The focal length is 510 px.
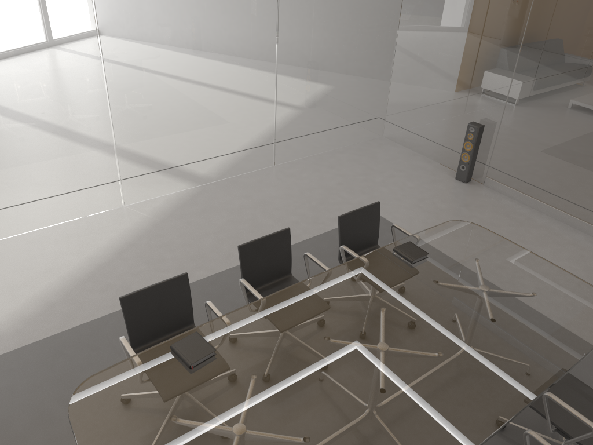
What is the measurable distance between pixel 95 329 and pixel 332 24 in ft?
13.6

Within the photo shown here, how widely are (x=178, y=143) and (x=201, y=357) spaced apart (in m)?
3.23

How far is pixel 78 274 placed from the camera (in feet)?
14.2

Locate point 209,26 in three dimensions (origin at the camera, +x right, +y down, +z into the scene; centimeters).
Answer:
(-85, -190, 498)

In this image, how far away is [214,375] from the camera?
255 centimetres

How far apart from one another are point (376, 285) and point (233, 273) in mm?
1592

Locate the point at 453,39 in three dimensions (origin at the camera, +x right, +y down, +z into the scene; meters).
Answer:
(1.80, -2.10, 5.89)

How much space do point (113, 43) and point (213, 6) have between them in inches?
40.6

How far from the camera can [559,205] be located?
5423mm

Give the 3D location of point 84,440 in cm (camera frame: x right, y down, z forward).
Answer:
(-91, 94, 221)

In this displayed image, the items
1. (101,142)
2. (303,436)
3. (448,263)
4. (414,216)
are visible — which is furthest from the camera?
(414,216)

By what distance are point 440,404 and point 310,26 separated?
4467 mm

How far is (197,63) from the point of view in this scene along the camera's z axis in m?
5.08

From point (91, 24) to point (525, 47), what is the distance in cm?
417

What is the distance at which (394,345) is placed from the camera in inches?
109

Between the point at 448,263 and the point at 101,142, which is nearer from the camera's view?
the point at 448,263

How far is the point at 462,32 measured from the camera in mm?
5771

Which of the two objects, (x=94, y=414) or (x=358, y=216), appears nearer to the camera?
(x=94, y=414)

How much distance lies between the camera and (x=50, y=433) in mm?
3034

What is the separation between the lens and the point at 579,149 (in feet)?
16.7

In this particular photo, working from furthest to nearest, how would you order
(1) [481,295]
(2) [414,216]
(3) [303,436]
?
(2) [414,216] → (1) [481,295] → (3) [303,436]

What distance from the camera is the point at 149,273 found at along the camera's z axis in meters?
4.38
